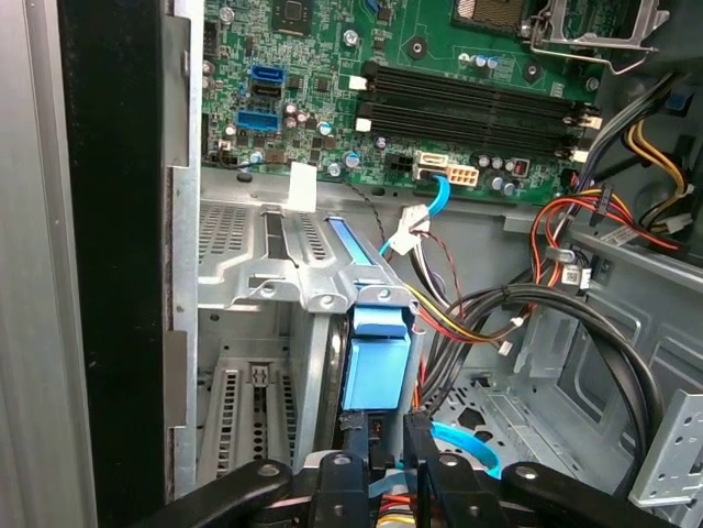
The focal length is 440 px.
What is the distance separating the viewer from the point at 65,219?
26.2 centimetres

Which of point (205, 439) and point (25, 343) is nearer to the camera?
point (205, 439)

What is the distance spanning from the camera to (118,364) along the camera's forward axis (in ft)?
0.371

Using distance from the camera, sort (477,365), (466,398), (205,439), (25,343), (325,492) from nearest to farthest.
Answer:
(325,492)
(205,439)
(25,343)
(466,398)
(477,365)

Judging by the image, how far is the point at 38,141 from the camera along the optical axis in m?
0.244

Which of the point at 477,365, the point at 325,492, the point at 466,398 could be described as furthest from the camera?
the point at 477,365

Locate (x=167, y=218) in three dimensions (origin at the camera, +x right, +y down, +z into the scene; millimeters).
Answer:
(-46, -13, 108)

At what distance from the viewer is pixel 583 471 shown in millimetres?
273

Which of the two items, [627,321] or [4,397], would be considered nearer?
[627,321]

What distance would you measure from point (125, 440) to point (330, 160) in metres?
0.188

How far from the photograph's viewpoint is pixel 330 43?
24.1 centimetres

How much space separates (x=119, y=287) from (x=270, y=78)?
0.561 ft

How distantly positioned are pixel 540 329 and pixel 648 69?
0.177m

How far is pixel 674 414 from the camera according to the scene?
0.600ft

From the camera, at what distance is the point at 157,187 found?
0.101 metres

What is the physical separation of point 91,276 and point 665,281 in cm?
26.1

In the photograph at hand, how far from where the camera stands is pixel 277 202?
0.274 m

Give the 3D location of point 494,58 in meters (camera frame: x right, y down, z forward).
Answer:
(0.086, -0.126, 0.257)

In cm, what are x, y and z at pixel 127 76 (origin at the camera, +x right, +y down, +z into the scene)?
(-4.8, -4.1, 9.2)

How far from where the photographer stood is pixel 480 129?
0.269m

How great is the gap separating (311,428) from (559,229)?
0.224m

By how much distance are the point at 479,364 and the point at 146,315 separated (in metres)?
0.304

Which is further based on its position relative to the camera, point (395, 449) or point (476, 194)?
point (476, 194)
